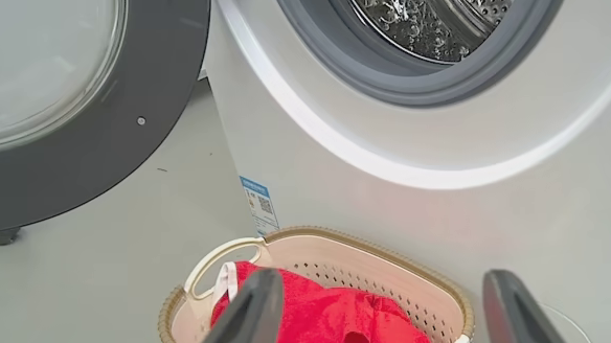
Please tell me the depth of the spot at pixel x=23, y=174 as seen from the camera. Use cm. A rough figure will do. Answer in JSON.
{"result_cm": 50}

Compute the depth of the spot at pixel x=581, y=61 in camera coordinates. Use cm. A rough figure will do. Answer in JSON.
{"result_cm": 34}

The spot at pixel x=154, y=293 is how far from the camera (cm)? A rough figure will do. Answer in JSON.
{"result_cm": 77}

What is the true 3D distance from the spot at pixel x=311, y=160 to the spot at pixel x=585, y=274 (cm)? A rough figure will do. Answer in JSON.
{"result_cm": 32}

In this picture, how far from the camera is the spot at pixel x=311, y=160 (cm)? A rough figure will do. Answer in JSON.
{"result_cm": 60}

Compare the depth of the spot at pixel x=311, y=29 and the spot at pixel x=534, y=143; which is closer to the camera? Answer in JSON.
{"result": "spot at pixel x=534, y=143"}

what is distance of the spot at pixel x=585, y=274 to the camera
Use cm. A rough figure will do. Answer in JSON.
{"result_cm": 39}

